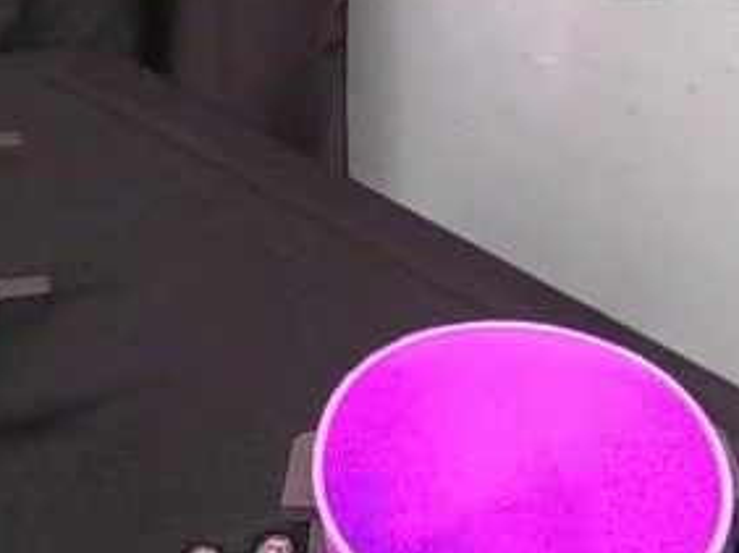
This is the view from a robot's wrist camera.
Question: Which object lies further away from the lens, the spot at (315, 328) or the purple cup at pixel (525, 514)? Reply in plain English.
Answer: The spot at (315, 328).

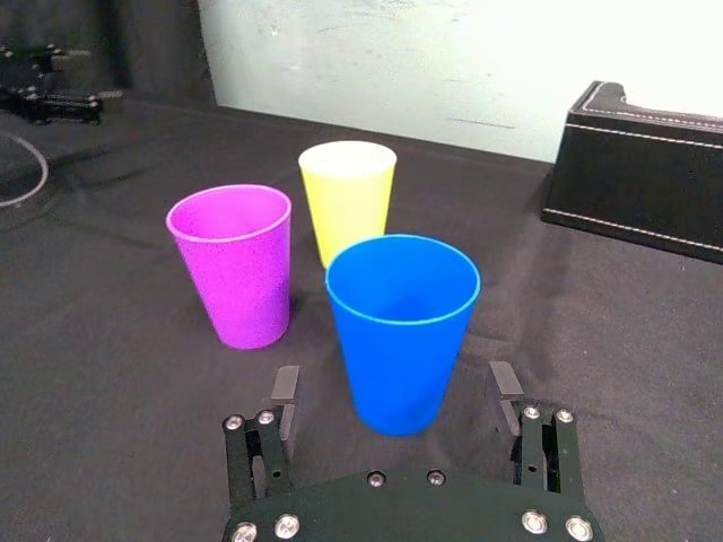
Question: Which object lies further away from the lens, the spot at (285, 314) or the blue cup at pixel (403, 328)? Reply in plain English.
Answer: The spot at (285, 314).

